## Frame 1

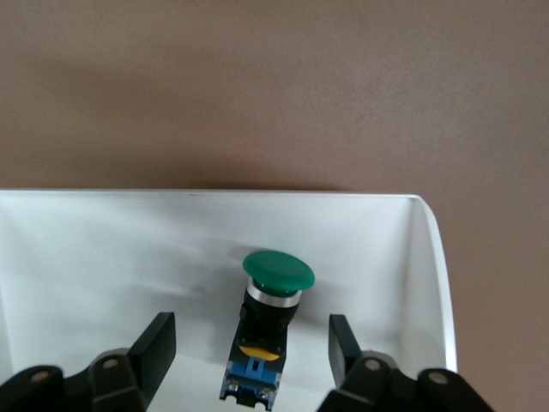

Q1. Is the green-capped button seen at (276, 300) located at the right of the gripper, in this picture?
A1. yep

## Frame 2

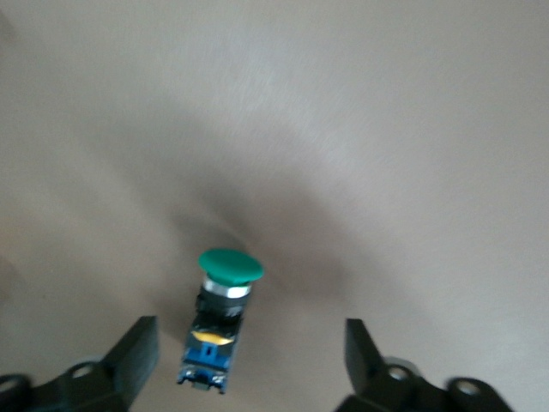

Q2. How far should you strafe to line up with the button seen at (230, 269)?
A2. 16 mm left

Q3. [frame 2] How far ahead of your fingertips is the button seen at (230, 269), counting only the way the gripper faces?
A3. about 36 mm

